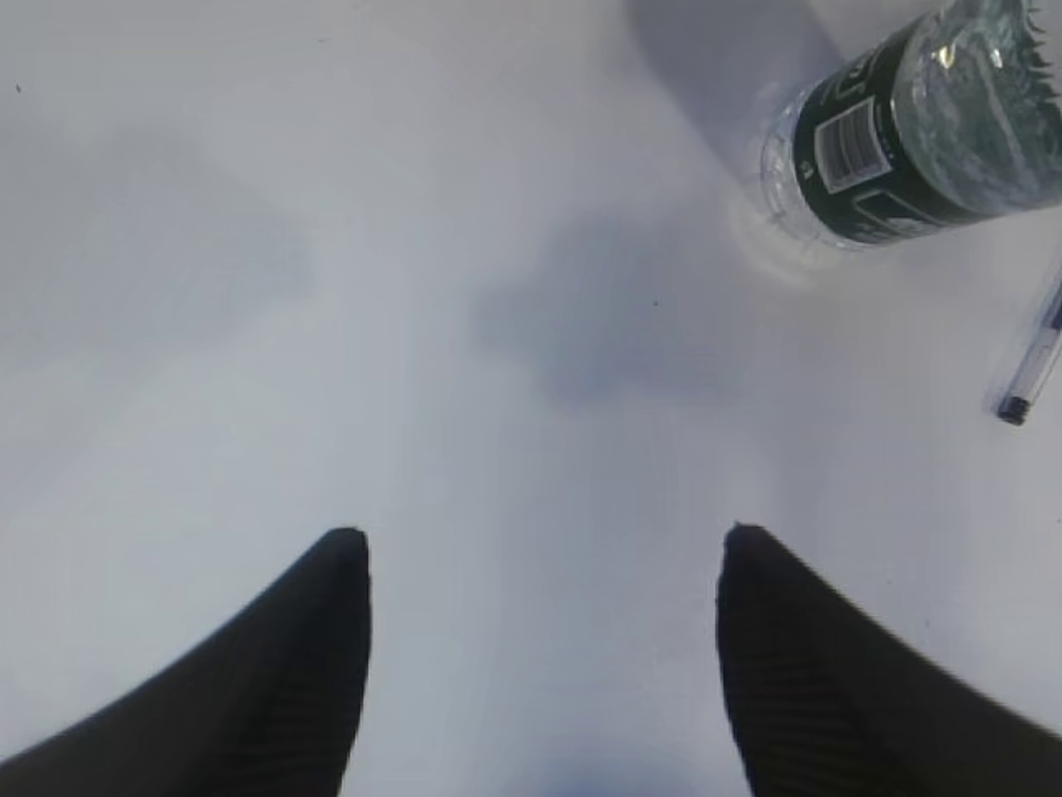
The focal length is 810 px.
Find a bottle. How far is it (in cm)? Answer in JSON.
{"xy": [935, 133], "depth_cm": 19.8}
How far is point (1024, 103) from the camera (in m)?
0.18
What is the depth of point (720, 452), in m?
0.28
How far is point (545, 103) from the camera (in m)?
0.27
